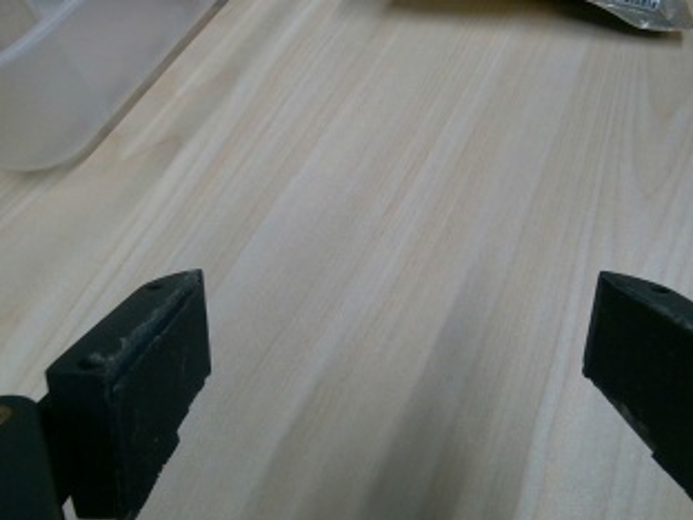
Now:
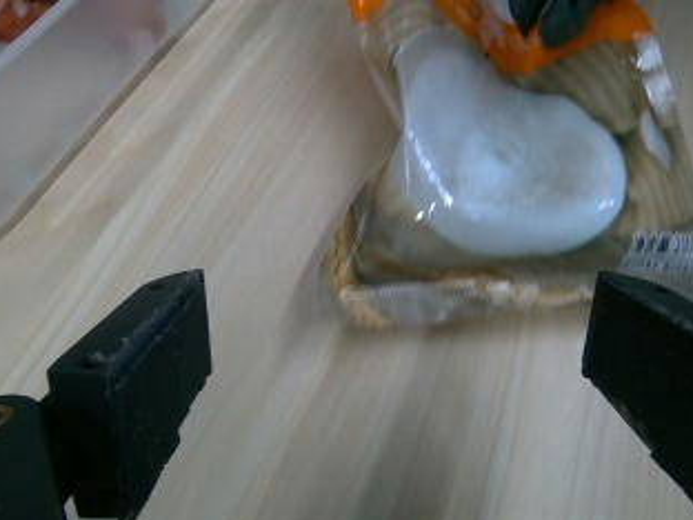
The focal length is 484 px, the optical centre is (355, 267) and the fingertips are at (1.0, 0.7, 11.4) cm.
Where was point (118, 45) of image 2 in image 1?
out of view
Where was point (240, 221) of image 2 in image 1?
[301, 158]
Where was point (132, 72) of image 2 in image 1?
[197, 15]
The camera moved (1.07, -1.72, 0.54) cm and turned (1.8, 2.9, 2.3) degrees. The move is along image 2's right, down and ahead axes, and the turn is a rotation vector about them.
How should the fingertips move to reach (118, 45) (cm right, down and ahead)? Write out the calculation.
Match in image 1: out of view, so can't triangulate
Estimated depth ~ 18.1 cm
Right of the camera ~ -9.0 cm
Down from the camera ~ -8.4 cm
From the fingertips = (right, down, depth) - fingertips = (-9.0, -8.4, 18.1) - (1.0, 0.7, 11.4) = (-10.0, -9.1, 6.7) cm
Between the fingers? no
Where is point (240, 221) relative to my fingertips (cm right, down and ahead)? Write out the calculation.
Match in image 1: (301, 158)
Lens distortion: small
With the camera's turn undone = (301, 158) rotated by (-1.8, -2.9, -2.3) degrees = (272, 176)
Disparity in y = 176 - 221 = -45 px
Pixels from centre = 176 - 267 = -91 px
Depth = (focal length * move down - pixels from centre * move ahead) / disparity = (484 * (-1.72) - (-91) * 0.54) / (-45) = (-832.48 - (-49.14)) / (-45) = -783.34 / (-45) = 17.4 cm
Right of the camera = (x - centre x) * depth / focal length = (240 - 355) * 17.4 / 484 = -4.1 cm
Down from the camera = (y - centre y) * depth / focal length = (221 - 267) * 17.4 / 484 = -1.7 cm
From the fingertips = (right, down, depth) - fingertips = (-4.1, -1.7, 17.4) - (1.0, 0.7, 11.4) = (-5.1, -2.4, 6.0) cm
Between the fingers? no
